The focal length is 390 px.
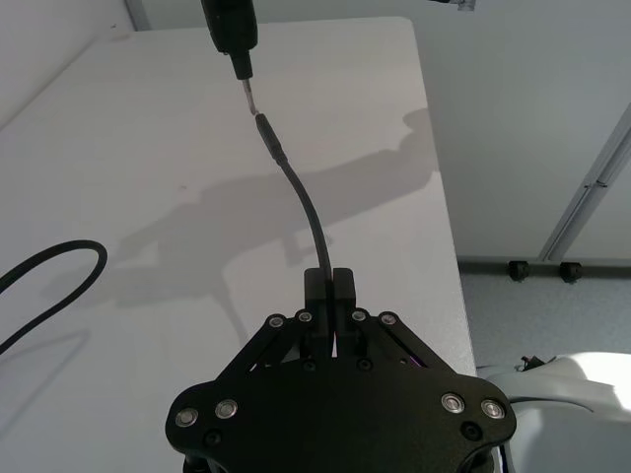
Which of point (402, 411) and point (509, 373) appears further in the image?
point (509, 373)

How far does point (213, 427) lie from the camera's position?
0.338 feet

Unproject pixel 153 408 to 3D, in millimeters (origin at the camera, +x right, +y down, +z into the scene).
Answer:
(-98, 104, 235)

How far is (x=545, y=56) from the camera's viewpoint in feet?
2.384

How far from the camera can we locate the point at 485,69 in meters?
0.758

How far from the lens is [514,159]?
0.905 metres

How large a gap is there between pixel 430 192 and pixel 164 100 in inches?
13.53

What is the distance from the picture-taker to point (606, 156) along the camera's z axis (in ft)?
2.853

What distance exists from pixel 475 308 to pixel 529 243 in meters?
0.243

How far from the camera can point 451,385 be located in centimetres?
11.4

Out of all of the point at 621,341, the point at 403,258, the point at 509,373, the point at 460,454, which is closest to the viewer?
the point at 460,454

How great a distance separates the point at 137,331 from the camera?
0.888 feet

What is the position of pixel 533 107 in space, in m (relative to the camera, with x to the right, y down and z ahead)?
(0.459, -0.272, 0.804)

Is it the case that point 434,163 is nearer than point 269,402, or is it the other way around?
point 269,402

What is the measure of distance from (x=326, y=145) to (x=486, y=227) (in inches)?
32.92

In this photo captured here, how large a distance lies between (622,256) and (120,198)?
1.306 metres

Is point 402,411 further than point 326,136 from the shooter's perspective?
No

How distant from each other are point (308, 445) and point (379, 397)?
2.5 centimetres

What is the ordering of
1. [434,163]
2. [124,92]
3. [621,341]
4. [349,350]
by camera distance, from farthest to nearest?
[621,341] → [124,92] → [434,163] → [349,350]

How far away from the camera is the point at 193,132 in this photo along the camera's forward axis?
424 mm

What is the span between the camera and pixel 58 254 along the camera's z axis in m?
0.325

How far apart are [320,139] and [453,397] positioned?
1.059 ft

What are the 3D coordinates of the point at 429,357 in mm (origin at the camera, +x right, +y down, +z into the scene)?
(41, 43, 139)
